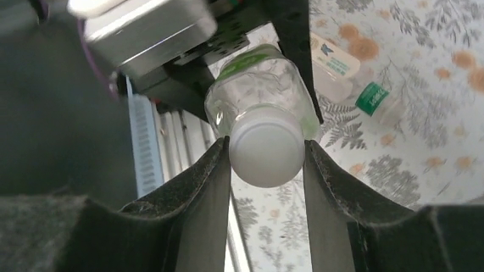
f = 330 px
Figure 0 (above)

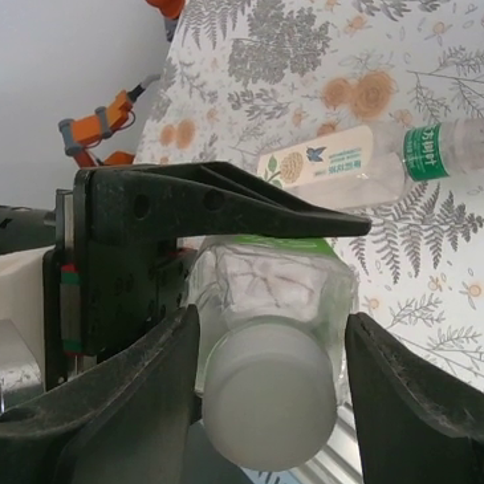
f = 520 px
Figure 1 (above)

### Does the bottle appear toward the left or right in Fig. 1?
right

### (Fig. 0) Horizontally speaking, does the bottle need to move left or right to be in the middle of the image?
left

